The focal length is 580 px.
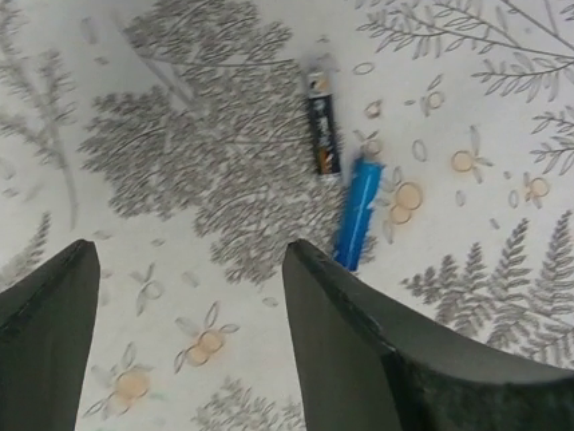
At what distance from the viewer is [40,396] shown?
9.5 cm

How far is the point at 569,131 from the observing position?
240 millimetres

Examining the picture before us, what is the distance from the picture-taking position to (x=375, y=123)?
22.3cm

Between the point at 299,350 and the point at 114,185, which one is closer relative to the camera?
the point at 299,350

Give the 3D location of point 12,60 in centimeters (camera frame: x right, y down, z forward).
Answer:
(-9.7, -5.5, 19.0)

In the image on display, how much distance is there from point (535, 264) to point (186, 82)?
0.518 ft

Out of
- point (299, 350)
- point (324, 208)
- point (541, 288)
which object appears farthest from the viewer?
point (541, 288)

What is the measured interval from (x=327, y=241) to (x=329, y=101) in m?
0.055

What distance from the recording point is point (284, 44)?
209 mm

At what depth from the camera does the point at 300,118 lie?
0.217 meters

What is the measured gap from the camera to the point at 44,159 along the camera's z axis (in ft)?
0.659

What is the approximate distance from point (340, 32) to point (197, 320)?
0.122m

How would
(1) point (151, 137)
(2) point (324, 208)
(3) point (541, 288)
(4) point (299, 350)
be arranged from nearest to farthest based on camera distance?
(4) point (299, 350), (1) point (151, 137), (2) point (324, 208), (3) point (541, 288)

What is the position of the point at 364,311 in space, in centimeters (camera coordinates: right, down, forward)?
(1.2, 1.6, 10.0)

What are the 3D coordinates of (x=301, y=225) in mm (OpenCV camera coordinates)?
(5, 4, 228)

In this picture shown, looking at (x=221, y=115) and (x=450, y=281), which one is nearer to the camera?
(x=221, y=115)

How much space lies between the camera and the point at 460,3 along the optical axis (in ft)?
0.717

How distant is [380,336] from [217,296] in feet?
0.481

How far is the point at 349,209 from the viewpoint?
224mm

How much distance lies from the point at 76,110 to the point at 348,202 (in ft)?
0.349

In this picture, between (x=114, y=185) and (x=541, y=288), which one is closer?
(x=114, y=185)

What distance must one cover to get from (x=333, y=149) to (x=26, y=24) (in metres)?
0.119

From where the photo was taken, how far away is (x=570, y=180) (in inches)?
9.68
